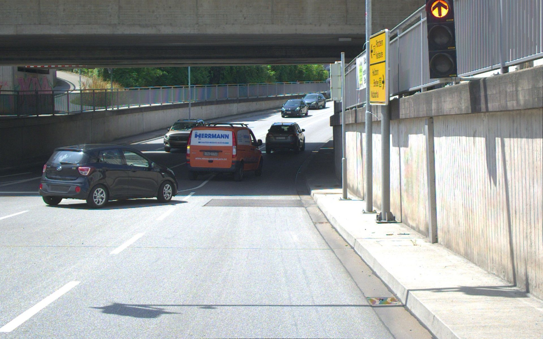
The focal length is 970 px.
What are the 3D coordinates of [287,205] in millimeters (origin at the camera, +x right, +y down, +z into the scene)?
(428, 962, 23712)

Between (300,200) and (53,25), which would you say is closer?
(300,200)

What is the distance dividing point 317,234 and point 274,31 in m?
15.9

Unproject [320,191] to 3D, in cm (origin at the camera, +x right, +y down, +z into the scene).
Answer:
(142, 70, 2708)

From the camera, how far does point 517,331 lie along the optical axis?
24.1 ft

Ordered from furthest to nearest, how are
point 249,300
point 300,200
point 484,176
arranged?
1. point 300,200
2. point 484,176
3. point 249,300

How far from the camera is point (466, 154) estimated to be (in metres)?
11.8

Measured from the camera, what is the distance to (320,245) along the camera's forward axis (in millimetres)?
15242

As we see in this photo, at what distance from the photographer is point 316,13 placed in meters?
32.2

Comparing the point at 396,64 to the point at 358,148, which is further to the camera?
the point at 358,148

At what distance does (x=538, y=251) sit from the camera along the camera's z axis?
8.84 m

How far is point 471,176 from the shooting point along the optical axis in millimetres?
11653

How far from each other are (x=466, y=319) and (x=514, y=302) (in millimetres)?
939

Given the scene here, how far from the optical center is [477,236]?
11.5 meters

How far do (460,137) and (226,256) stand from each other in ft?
12.1

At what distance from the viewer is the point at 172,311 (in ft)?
29.6

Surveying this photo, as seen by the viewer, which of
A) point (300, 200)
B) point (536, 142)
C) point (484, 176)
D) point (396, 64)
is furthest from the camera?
point (300, 200)

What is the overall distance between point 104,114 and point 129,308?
47669 mm

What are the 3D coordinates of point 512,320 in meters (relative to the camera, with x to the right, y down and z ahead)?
(1.96, 1.25, 7.85)

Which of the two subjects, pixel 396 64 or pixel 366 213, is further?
pixel 366 213

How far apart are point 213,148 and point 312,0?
19.4ft

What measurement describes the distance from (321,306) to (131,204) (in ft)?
48.1

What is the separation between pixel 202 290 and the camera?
1044 centimetres
